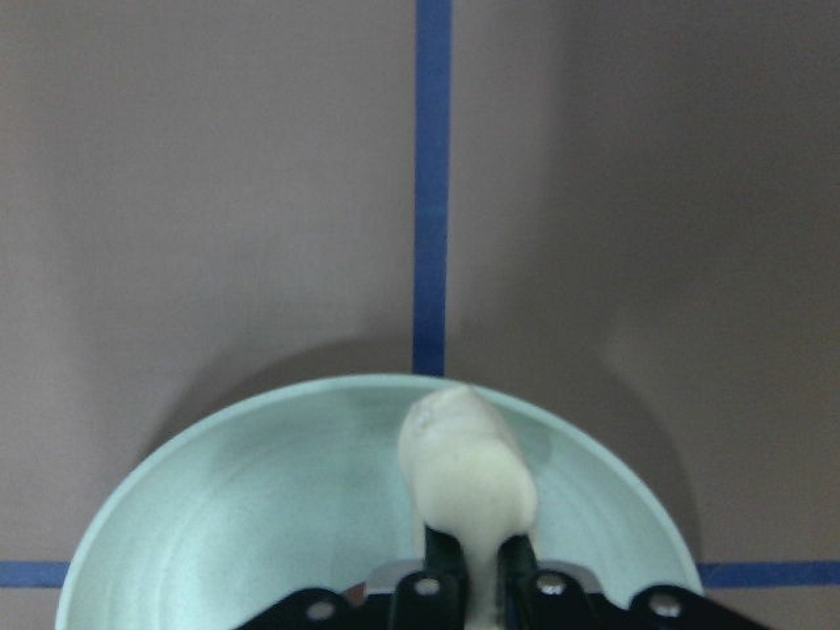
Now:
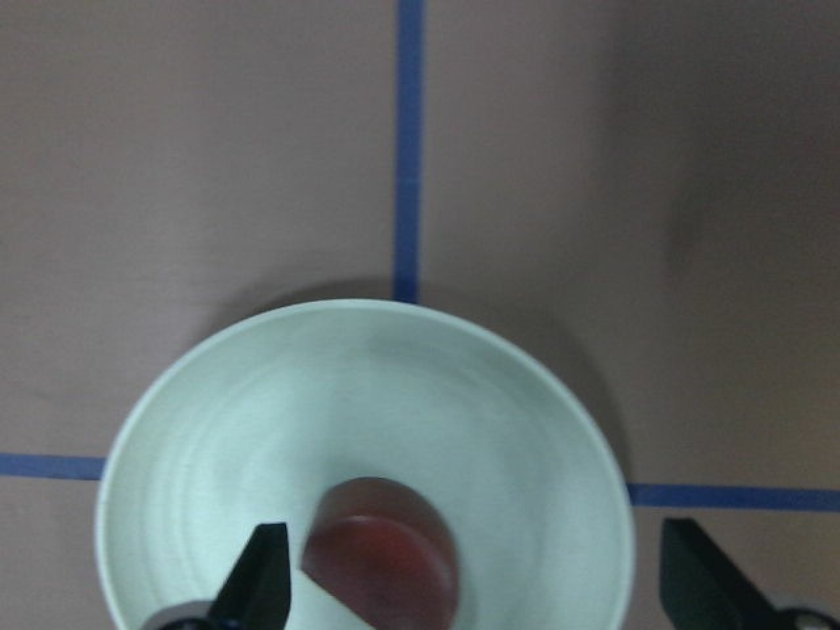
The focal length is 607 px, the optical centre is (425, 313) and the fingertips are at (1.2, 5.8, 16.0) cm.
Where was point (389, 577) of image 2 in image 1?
out of view
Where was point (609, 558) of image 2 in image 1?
out of view
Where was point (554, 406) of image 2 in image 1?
[610, 483]
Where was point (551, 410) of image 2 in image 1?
[608, 488]
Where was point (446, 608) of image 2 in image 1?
out of view
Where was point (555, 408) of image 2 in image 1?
[612, 486]
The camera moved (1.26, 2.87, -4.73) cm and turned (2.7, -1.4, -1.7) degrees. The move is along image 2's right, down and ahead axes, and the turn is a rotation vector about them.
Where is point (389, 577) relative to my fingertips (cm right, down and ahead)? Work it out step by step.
In image 1: out of view, so can't triangulate
Estimated depth: about 20.9 cm
Right of the camera = (x - centre x) * depth / focal length = (389 - 425) * 20.9 / 607 = -1.2 cm
Down from the camera = (y - centre y) * depth / focal length = (577 - 313) * 20.9 / 607 = 9.1 cm
From the fingertips = (right, down, depth) - fingertips = (-1.2, 9.1, 20.9) - (1.2, 5.8, 16.0) = (-2.4, 3.3, 4.9) cm
Would the fingertips close on that exact spot? no
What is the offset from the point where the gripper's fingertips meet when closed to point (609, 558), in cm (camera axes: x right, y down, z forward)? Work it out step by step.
In image 1: out of view, so can't triangulate
Estimated depth: about 23.1 cm
Right of the camera = (x - centre x) * depth / focal length = (609 - 425) * 23.1 / 607 = 7.0 cm
Down from the camera = (y - centre y) * depth / focal length = (558 - 313) * 23.1 / 607 = 9.3 cm
From the fingertips = (right, down, depth) - fingertips = (7.0, 9.3, 23.1) - (1.2, 5.8, 16.0) = (5.8, 3.5, 7.1) cm
Would the fingertips close on that exact spot? no
